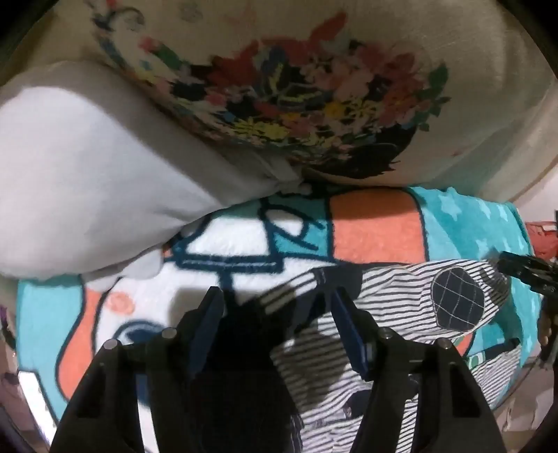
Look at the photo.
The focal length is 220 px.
The depth of the floral pillow at pixel [296, 87] is seventy-six millimetres.
Going straight from the spot at pixel [414, 291] to the floral pillow at pixel [296, 87] covers two hundred six millimetres.
The spot at pixel [200, 342] lies at roughly seventy-nine millimetres from the camera.
Between the spot at pixel [210, 75] and the spot at pixel [392, 137], the one that comes first in depth is the spot at pixel [210, 75].
The depth gap between the spot at pixel [317, 159] and the farther spot at pixel [220, 232] is forty-four millimetres.
